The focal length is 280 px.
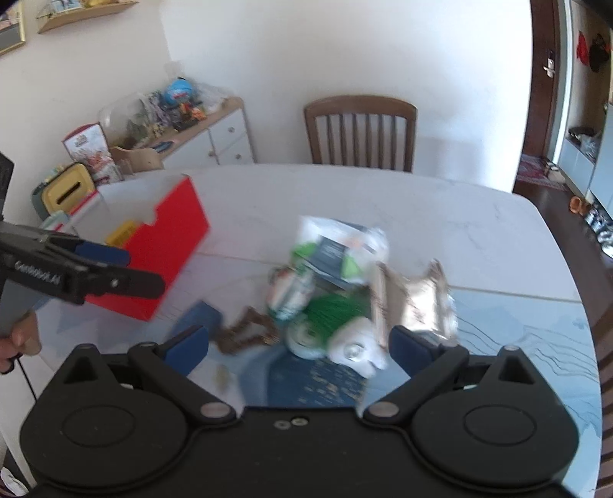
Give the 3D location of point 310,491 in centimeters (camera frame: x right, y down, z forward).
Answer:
(0.2, 3.8, 3.6)

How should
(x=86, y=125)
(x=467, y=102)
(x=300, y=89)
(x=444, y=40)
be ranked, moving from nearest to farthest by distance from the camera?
(x=86, y=125) → (x=444, y=40) → (x=467, y=102) → (x=300, y=89)

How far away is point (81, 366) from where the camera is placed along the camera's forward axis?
0.065 meters

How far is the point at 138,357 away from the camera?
7.4 cm

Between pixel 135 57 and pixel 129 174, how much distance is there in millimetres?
696

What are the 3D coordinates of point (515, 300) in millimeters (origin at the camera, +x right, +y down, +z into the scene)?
(280, 51, 290)

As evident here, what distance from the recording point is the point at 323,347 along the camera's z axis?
11.10 inches

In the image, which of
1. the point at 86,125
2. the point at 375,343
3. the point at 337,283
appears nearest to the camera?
the point at 375,343

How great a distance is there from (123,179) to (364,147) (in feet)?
3.090

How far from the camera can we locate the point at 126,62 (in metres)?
0.829

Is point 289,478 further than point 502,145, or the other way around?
point 502,145

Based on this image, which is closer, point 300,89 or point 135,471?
point 135,471

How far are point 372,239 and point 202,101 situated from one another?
109.9cm

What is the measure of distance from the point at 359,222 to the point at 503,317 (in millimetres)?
258

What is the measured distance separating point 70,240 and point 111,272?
0.101m

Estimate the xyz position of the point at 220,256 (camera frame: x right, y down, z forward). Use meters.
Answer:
(-0.122, -0.007, 0.431)

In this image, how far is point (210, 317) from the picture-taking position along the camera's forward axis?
348 millimetres

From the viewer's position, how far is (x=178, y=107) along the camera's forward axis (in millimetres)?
1010

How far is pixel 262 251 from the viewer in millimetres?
427

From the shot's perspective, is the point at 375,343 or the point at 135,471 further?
the point at 375,343

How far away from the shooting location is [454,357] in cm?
7.7

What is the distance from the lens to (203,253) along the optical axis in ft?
1.455

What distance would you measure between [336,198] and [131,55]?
1.179m
